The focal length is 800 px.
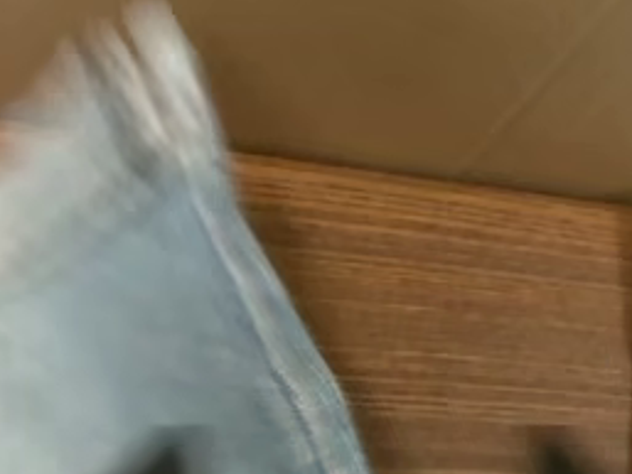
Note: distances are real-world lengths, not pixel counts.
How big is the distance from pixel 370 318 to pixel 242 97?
2.96 inches

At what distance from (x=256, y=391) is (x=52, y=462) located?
53 mm

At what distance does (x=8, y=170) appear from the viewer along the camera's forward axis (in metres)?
0.234

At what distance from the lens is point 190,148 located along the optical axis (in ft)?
0.783

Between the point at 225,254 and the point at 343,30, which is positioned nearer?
the point at 343,30

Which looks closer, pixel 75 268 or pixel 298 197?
pixel 75 268

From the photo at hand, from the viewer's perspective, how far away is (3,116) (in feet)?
0.773

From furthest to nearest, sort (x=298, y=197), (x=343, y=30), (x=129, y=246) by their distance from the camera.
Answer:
(x=298, y=197)
(x=129, y=246)
(x=343, y=30)

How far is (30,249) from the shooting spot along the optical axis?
0.225 m

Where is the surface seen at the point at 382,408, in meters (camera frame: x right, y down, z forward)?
(0.019, 0.048, 0.227)

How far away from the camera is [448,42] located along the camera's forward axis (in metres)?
0.210

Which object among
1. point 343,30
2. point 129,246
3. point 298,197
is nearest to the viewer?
point 343,30

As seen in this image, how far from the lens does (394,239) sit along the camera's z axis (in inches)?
10.08

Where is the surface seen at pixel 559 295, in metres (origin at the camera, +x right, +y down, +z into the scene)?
(0.081, 0.019, 0.262)

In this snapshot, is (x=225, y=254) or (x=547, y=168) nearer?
(x=225, y=254)

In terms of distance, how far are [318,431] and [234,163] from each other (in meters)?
0.088

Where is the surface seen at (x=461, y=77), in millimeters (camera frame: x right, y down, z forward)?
(41, -45, 223)

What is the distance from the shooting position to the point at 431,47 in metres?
0.212

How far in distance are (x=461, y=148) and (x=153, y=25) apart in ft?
0.346

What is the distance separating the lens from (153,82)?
222 millimetres

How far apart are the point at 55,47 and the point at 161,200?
53 mm

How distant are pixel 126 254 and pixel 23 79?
5.5 cm

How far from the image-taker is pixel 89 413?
20.7 cm
